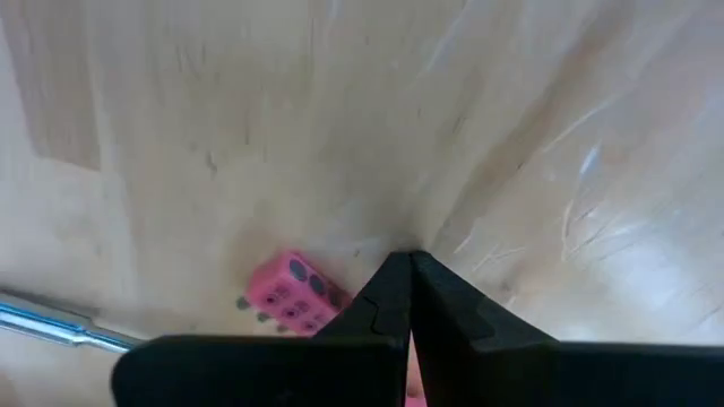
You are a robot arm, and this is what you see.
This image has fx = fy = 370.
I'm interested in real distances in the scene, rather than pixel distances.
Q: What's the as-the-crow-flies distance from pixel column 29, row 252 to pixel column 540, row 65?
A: ~143mm
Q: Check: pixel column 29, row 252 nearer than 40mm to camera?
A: no
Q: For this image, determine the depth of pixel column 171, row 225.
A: ~100mm
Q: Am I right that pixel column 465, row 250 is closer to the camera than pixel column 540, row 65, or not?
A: no
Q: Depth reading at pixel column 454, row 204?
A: ~100mm
